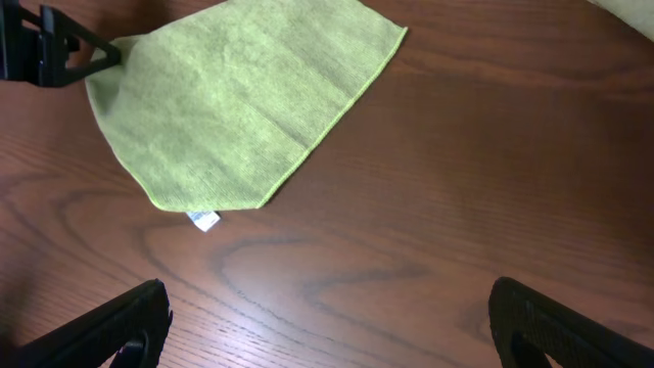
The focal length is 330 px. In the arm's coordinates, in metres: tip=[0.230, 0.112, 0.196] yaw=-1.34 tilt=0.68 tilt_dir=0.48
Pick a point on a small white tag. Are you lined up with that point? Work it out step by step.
Small white tag: pixel (205, 219)
Spot straight below the gripper: (371, 273)
Error right in the image ≈ -0.165 m
Error up in the image ≈ 0.051 m
Image right, in the arm's axes = (cos(yaw), sin(yaw)) = (cos(-1.34), sin(-1.34)) = (0.229, -0.973)
Image up, in the arm's axes = (-sin(yaw), cos(yaw)) = (0.973, 0.229)
Move = error right * image right + error up * image up = -0.165 * (0.229, -0.973) + 0.051 * (0.973, 0.229) = (0.012, 0.172) m
Target = tip + move = (0.230, 0.112) + (0.012, 0.172) = (0.242, 0.284) m
Length of the move = sqrt(0.012^2 + 0.172^2) = 0.172 m
Lined up (within 0.02 m)? 0.172 >= 0.02, so no
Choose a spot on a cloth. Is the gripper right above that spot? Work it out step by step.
Cloth: pixel (230, 90)
Spot straight below the gripper: (371, 273)
Error right in the image ≈ -0.143 m
Error up in the image ≈ 0.186 m
Image right, in the arm's axes = (cos(yaw), sin(yaw)) = (cos(-1.34), sin(-1.34)) = (0.229, -0.973)
Image up, in the arm's axes = (-sin(yaw), cos(yaw)) = (0.973, 0.229)
Move = error right * image right + error up * image up = -0.143 * (0.229, -0.973) + 0.186 * (0.973, 0.229) = (0.148, 0.182) m
Target = tip + move = (0.230, 0.112) + (0.148, 0.182) = (0.378, 0.294) m
Length of the move = sqrt(0.148^2 + 0.182^2) = 0.235 m
Lined up (within 0.02 m)? 0.235 >= 0.02, so no
